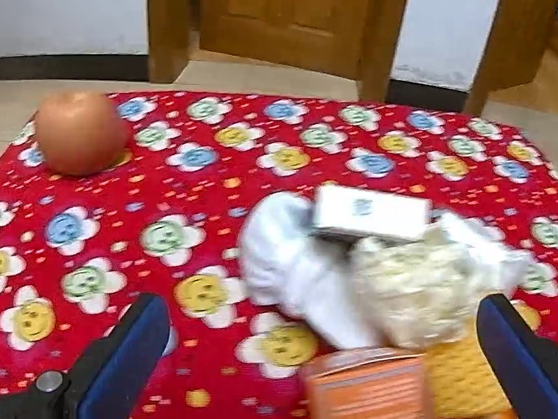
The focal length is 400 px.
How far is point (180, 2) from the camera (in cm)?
145.7
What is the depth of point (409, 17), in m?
1.38
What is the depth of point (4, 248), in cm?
20.0
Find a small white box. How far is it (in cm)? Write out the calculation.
Position in the image: (343, 211)
Endpoints: (314, 207), (428, 223)
Apparent span = √((428 - 314)² + (223 - 207)²) = 115 px
Actual span ≈ 5.1 cm
Distance from the camera = focal length · actual span / apparent span = 400 · 5.1 / 115 = 17.7 cm
